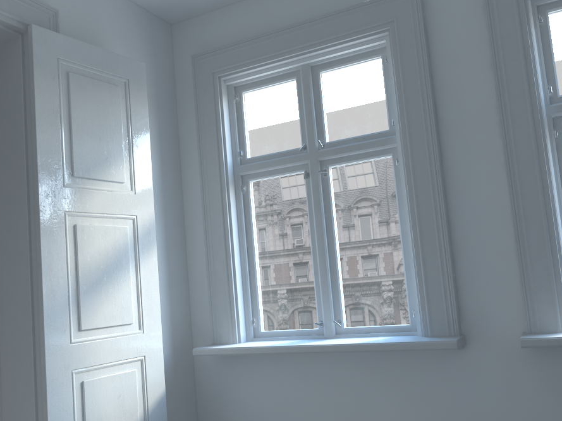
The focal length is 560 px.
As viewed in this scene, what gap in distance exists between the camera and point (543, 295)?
2525 millimetres

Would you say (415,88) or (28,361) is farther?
(415,88)

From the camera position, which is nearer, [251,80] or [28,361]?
[28,361]

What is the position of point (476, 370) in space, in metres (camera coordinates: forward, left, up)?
(2.68, -0.95, -0.78)

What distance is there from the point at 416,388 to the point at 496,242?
833mm

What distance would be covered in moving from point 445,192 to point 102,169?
1.71 metres

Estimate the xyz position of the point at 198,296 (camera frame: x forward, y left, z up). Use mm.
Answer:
(3438, 510, -533)

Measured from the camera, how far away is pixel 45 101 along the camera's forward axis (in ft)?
8.48

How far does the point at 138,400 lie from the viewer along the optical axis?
2756mm

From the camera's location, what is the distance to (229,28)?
3488 millimetres

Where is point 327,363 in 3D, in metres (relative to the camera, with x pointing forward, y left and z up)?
(3.03, -0.25, -0.83)

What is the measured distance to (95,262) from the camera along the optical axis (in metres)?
2.67

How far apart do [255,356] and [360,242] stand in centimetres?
90

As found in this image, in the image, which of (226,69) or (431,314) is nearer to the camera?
(431,314)

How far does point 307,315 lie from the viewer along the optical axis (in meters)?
3.19

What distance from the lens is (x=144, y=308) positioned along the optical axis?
287cm

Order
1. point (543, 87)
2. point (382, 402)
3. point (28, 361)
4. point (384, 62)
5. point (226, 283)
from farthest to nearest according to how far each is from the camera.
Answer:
1. point (226, 283)
2. point (384, 62)
3. point (382, 402)
4. point (543, 87)
5. point (28, 361)

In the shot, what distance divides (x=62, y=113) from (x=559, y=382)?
2610mm

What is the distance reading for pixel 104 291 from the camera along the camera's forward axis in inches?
106

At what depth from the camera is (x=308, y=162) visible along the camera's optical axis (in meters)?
3.22

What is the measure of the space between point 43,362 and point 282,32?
2140 mm

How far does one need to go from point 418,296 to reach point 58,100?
6.50 feet

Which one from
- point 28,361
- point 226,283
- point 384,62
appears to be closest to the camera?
point 28,361
